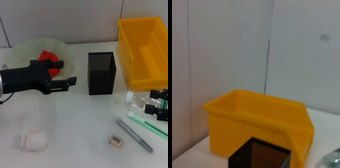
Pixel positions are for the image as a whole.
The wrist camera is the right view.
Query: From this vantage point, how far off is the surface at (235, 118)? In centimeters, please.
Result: Its depth is about 42 centimeters.
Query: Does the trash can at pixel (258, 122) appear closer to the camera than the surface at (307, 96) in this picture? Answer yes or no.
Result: yes
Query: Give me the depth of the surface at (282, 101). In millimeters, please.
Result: 512 millimeters.
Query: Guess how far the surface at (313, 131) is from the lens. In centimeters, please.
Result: That's 49 centimeters.
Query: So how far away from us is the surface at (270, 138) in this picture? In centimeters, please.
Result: Estimated at 40 centimeters.
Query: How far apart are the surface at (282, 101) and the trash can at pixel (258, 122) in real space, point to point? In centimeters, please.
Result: roughly 13 centimeters
